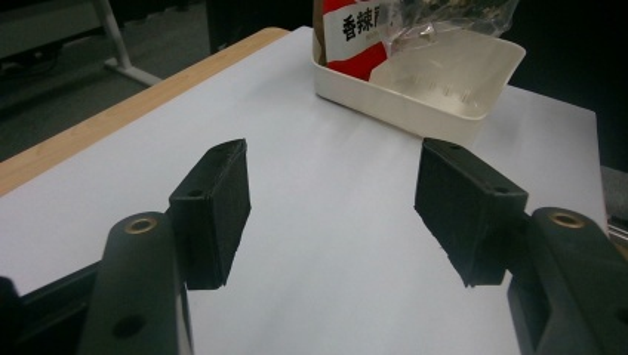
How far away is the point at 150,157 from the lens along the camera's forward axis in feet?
1.114

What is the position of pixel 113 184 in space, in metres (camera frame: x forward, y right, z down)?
(0.309, -0.194, 0.006)

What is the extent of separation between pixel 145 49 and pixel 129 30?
32.0 cm

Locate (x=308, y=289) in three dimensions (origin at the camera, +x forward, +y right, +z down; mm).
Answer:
(251, -4, 87)

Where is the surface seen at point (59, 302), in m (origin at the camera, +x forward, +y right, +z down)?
(0.068, -0.054, 0.027)

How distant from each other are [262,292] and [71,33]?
178.3cm

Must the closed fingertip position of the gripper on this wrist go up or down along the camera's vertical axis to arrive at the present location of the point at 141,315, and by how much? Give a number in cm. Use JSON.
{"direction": "down", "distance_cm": 2.8}

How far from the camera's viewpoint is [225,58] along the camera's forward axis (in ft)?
1.799

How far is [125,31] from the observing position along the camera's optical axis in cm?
206.7

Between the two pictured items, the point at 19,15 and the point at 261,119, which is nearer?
the point at 261,119

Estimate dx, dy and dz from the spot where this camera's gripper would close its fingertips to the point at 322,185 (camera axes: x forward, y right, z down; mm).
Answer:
(222, 4, 12)

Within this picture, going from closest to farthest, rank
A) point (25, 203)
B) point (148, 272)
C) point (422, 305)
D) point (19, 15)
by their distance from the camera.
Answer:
point (148, 272), point (422, 305), point (25, 203), point (19, 15)

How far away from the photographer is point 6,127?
4.337ft

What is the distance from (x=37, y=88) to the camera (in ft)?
5.048

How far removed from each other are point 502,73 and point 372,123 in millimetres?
175

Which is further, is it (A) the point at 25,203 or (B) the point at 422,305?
(A) the point at 25,203

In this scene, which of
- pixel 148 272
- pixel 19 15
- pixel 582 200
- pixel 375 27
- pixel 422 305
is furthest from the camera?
pixel 19 15

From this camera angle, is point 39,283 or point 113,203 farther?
point 113,203

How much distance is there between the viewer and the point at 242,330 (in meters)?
0.224

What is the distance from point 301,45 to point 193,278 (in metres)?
0.549

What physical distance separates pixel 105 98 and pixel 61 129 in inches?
10.34

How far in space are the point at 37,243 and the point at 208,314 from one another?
157 millimetres

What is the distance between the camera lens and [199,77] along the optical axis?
1.616 ft

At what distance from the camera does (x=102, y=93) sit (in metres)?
1.551

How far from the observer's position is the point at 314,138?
15.08 inches

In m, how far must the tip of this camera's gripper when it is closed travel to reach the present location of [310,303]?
0.167

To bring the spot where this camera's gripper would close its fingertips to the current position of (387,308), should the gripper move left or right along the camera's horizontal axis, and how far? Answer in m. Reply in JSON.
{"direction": "right", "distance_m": 0.051}
